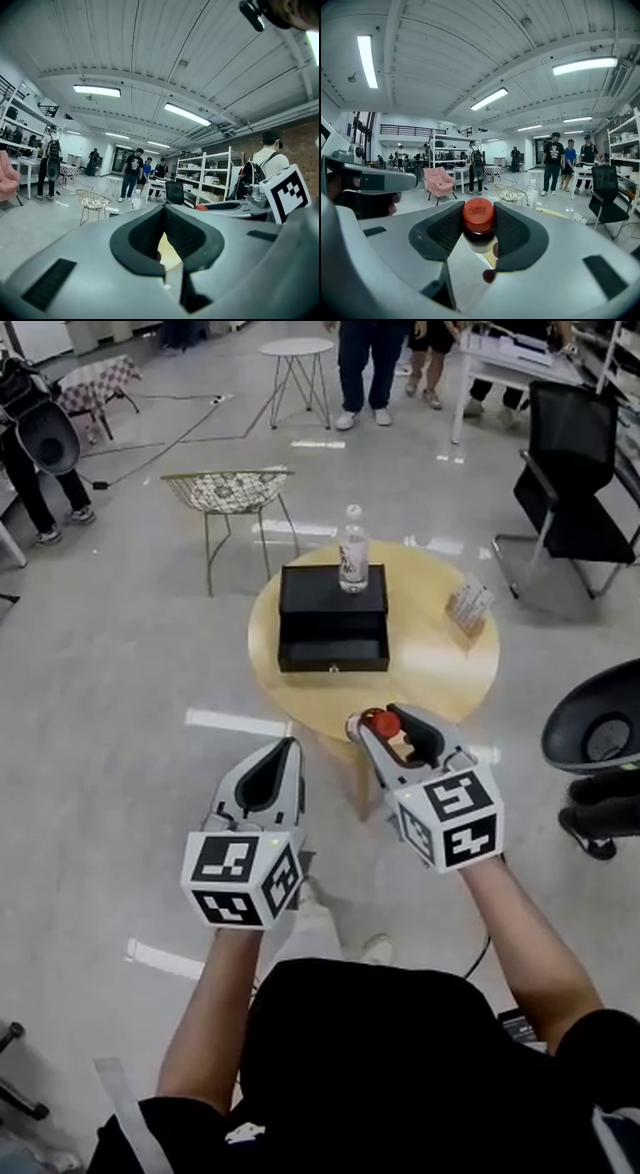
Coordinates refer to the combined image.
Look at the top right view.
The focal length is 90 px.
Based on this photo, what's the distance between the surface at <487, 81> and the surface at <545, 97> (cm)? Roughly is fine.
194 cm

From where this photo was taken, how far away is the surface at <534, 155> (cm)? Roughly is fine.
573 cm

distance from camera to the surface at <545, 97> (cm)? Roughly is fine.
222 cm

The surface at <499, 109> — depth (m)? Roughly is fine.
3.35 m

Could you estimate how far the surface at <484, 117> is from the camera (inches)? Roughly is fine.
160 in

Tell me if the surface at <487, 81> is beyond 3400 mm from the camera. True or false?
false

